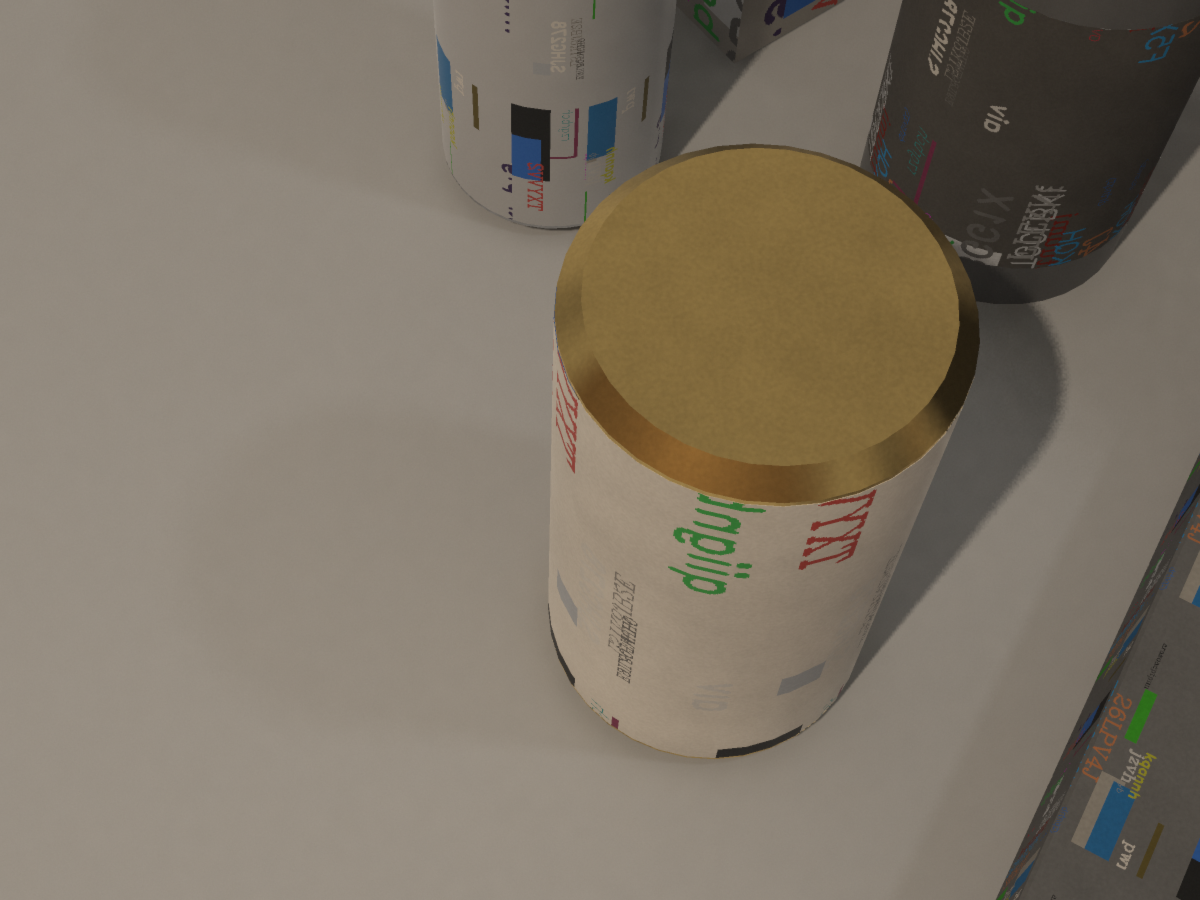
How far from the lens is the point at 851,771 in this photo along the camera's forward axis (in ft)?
1.203

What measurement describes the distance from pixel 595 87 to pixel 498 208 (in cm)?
5.1

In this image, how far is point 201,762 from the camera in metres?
0.363

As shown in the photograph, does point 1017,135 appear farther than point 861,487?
Yes

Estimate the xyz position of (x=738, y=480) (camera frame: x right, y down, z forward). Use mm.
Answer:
(20, 4, 262)

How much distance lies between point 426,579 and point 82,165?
0.456ft

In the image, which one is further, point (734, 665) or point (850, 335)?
point (734, 665)

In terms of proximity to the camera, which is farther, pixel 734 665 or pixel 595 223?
pixel 734 665

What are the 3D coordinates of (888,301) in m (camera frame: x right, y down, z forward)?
(0.044, -0.023, 0.275)

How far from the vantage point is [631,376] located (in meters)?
0.268

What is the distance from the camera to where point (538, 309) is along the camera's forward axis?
41.8 centimetres

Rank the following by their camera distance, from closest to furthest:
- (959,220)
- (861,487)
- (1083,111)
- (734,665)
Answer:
(861,487) → (734,665) → (1083,111) → (959,220)

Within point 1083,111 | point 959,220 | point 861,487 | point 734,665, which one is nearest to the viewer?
point 861,487

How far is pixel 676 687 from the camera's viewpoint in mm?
331

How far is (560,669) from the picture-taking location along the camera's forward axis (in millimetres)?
375

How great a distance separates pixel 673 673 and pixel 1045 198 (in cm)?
13.9

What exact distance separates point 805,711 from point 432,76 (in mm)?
193

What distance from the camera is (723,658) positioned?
1.036 feet

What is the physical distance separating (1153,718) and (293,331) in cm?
20.5

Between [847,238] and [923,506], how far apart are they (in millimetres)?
128

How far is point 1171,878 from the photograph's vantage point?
1.043 ft

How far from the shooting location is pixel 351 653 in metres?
0.375

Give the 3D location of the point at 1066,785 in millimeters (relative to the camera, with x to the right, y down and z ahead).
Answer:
(86, 62, 332)
